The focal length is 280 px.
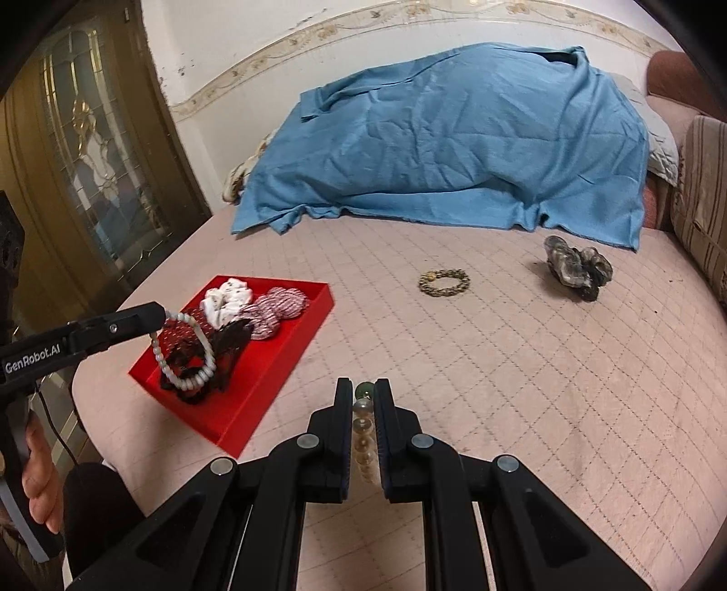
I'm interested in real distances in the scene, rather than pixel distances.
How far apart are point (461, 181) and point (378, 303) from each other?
315 millimetres

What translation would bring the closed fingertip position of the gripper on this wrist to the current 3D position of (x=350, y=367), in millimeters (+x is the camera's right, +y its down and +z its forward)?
(-11, 21, 165)

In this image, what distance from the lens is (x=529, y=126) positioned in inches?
13.40

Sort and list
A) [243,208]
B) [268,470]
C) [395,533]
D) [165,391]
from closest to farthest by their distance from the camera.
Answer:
[268,470] < [395,533] < [165,391] < [243,208]

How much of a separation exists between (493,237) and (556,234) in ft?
0.416

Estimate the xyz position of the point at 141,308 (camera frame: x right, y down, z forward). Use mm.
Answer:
(-134, -4, 134)

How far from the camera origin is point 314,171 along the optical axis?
0.564 meters

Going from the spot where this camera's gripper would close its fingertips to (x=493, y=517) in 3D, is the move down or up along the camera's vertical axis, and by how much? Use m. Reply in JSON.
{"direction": "down", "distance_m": 0.018}

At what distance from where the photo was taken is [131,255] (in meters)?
0.857

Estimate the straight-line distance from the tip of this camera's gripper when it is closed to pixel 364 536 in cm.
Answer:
13.5

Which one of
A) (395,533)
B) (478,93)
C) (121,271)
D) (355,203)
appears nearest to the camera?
(395,533)

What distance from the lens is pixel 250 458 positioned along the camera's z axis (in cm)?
22.7

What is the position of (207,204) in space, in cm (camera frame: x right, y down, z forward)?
(-73.8, -53.4, 114.3)

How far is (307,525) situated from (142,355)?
33.6 cm

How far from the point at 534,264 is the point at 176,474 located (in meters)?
0.534

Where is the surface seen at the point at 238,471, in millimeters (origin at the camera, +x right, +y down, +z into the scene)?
(-35, 46, 66)

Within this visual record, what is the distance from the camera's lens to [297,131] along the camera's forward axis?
2.251ft

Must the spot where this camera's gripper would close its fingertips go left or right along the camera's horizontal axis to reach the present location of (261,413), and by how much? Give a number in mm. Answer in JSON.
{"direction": "left", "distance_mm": 101}

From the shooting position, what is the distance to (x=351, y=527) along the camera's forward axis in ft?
0.551

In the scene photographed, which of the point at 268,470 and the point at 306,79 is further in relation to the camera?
the point at 306,79

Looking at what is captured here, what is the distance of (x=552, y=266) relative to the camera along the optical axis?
31.0 centimetres

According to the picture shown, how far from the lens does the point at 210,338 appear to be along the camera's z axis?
1.011 feet

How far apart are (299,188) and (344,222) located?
0.525ft

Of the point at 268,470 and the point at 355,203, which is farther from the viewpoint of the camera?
the point at 355,203

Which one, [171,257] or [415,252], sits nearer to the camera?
[415,252]

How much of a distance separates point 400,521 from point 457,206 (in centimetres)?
50.3

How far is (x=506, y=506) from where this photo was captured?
1.91 inches
